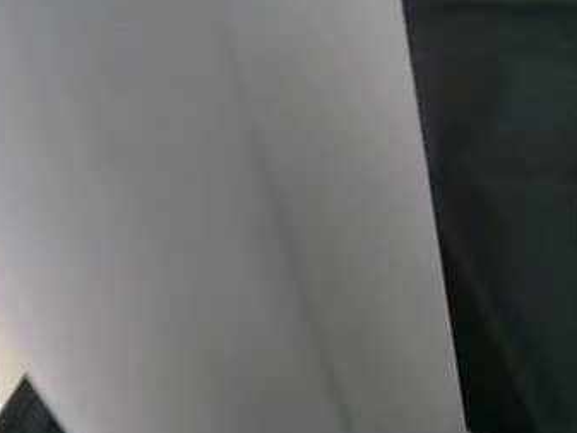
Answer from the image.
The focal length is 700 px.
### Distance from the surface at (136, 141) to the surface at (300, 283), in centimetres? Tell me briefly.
Close to 2.1 centimetres.

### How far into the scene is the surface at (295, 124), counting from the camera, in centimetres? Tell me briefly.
6.0 centimetres from the camera.

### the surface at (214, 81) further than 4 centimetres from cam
yes

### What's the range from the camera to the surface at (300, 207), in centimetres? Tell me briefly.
Approximately 6.4 centimetres.

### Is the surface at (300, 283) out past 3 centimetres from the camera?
yes

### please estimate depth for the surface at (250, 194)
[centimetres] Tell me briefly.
Around 6.1 centimetres.

